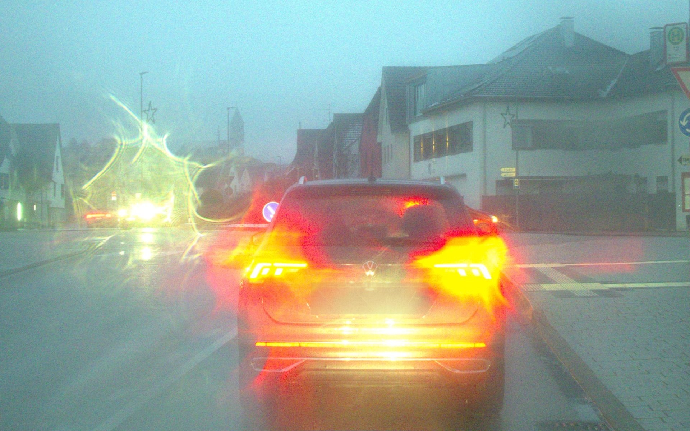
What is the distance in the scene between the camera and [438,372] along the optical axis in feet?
24.9

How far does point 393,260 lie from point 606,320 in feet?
23.2

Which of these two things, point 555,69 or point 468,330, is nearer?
point 468,330

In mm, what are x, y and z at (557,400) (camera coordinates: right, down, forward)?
(1627, 1425, 9334)

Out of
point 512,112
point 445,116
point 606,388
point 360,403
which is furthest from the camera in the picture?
point 445,116

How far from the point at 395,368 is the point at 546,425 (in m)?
1.40

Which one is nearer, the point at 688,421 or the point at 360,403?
the point at 360,403

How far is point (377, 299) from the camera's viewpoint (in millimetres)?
7656

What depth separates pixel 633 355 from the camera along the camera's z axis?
11.4 m

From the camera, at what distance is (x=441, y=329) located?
7631 mm

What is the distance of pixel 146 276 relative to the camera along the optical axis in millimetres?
21868

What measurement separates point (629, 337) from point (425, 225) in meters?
5.78

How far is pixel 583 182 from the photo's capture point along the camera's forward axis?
69.9 metres

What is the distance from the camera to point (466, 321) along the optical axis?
7.65 m

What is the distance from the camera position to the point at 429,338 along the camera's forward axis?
7.62 m

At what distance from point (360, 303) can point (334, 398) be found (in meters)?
0.60

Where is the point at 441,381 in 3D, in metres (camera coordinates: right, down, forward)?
(0.61, 1.05, 7.59)

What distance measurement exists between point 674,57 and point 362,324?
16790 millimetres

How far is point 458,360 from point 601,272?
1422cm

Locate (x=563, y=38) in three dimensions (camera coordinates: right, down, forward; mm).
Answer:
(13739, -10667, 76629)

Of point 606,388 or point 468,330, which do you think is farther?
point 606,388

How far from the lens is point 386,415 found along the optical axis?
7626 millimetres

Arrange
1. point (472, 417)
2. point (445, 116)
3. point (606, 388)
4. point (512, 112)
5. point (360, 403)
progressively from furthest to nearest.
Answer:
point (445, 116) → point (512, 112) → point (606, 388) → point (472, 417) → point (360, 403)
